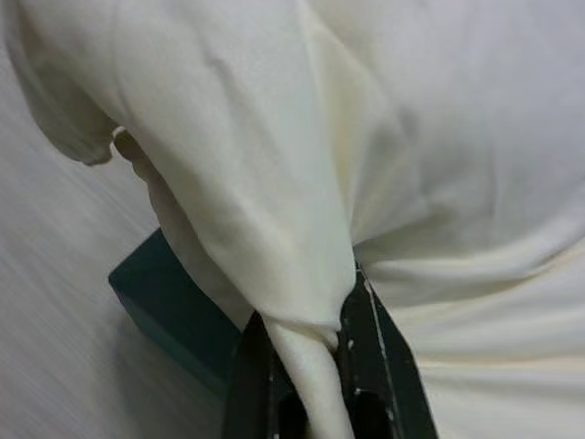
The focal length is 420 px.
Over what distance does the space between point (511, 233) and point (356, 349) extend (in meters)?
0.08

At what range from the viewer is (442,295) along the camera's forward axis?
0.393ft

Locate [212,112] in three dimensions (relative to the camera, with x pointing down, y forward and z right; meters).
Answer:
(-0.017, 0.066, -0.013)

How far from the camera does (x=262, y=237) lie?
6.7 centimetres

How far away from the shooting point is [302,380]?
0.216ft

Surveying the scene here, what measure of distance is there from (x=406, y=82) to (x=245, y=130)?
41 millimetres

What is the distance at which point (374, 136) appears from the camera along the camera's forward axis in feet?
0.28

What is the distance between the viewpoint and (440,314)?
0.404 ft

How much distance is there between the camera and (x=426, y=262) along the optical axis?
4.45 inches

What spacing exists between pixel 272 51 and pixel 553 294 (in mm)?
115

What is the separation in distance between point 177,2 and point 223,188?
0.101ft

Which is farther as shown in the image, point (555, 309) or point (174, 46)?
point (555, 309)

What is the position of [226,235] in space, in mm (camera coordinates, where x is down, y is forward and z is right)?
(3, 68, -11)

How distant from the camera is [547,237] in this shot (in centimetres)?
13.0

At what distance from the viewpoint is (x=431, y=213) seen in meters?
0.10

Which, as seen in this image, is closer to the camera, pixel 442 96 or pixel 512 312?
pixel 442 96

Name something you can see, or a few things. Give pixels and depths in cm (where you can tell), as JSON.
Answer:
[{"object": "comforter", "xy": [259, 132], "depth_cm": 6.7}, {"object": "dark teal block", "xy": [174, 314]}]

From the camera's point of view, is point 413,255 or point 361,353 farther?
point 413,255
